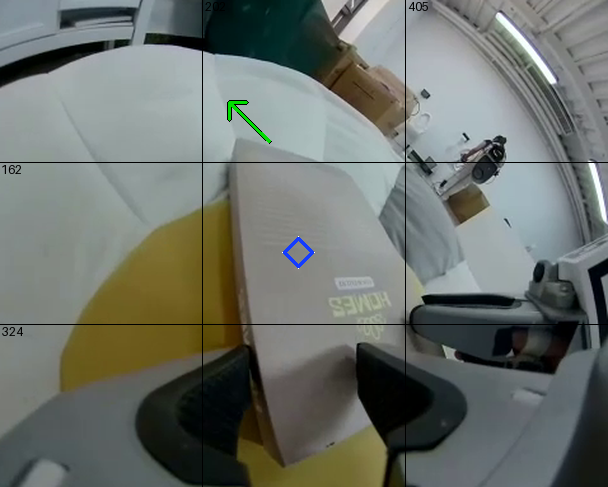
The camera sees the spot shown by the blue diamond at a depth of 11.6 cm.
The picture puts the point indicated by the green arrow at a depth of 24.8 cm.
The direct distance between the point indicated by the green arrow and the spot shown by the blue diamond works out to 27.9 cm.
